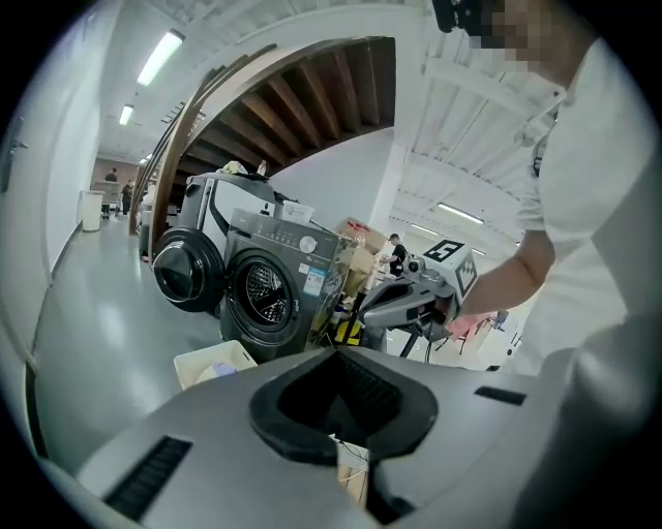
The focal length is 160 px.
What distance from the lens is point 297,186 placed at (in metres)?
2.106

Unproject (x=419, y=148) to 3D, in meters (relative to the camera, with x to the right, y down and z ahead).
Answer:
(1.407, -1.916, 1.982)

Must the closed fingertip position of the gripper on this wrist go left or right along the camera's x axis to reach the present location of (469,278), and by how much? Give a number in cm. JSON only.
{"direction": "right", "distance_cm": 19.1}

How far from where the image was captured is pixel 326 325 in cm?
108.5

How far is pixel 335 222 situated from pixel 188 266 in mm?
1763

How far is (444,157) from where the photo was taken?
1898mm

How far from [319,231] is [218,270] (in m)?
0.572

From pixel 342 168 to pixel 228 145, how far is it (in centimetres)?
146.4

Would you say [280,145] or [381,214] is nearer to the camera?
[280,145]

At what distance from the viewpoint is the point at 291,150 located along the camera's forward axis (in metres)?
1.807

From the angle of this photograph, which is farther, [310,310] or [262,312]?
[262,312]

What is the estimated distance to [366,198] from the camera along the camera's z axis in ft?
6.362

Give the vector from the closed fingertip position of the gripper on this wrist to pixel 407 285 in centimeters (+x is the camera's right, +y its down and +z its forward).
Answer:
(11.2, -2.1, 12.7)

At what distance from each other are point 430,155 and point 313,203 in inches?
83.74

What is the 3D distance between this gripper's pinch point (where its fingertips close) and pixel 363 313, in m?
0.097

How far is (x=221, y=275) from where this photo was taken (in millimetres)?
721

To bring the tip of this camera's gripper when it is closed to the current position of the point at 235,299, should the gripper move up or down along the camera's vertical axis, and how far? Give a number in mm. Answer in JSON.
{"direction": "down", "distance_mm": 132}

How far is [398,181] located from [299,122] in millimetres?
2015

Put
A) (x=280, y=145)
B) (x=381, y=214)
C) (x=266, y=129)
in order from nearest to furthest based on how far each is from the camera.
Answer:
(x=266, y=129), (x=280, y=145), (x=381, y=214)

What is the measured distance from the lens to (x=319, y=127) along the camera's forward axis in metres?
1.583

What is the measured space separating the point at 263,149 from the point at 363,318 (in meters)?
2.238

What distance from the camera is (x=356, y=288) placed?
1230mm

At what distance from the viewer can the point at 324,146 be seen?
186.0cm

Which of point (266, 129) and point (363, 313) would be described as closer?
point (363, 313)

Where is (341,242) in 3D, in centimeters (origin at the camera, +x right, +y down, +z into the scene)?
(3.7, -9.6, 62.3)

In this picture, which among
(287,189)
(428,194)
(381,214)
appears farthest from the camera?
(428,194)

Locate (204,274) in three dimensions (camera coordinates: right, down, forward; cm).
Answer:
(-65.5, 4.3, 66.6)
